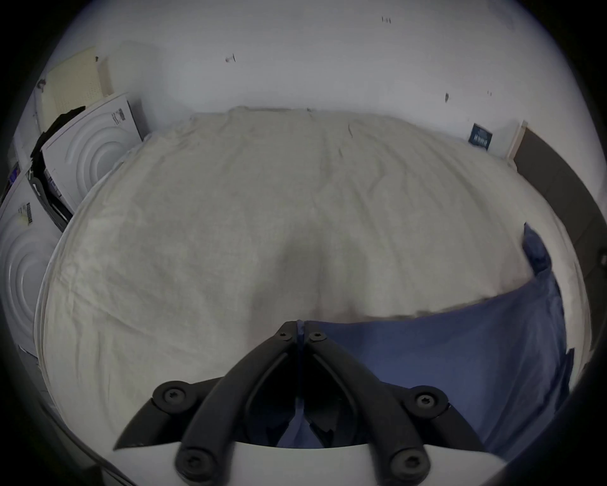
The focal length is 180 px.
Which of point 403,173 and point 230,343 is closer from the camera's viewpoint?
point 230,343

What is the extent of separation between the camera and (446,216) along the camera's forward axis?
0.646 ft

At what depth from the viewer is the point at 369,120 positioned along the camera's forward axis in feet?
1.561

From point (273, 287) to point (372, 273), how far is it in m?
0.087

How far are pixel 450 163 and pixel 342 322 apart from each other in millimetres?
453

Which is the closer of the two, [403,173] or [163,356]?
[163,356]

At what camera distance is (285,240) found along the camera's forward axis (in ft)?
0.568

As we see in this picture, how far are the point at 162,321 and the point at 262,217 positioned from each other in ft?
0.485

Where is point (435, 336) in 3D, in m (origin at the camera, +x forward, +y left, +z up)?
(0.121, -0.120, -0.084)

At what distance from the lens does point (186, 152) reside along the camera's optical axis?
0.322 metres

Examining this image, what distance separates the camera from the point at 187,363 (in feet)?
0.342

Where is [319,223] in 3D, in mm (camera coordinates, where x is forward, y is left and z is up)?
(186, -17, 22)

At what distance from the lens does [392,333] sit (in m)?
0.124

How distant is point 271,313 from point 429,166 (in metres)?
0.379

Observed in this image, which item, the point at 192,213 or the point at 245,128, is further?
the point at 245,128

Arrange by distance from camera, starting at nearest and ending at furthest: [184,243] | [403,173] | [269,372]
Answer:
1. [269,372]
2. [184,243]
3. [403,173]

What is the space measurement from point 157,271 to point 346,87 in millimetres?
857

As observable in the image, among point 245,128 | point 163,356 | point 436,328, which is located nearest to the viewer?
point 163,356

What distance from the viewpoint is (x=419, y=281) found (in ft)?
0.474

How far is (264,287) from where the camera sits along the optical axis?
14.5 cm

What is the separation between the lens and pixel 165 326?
119mm

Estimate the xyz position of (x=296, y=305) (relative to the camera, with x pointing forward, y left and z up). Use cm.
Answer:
(13.7, 0.6, -4.8)

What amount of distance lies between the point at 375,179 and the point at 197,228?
243mm
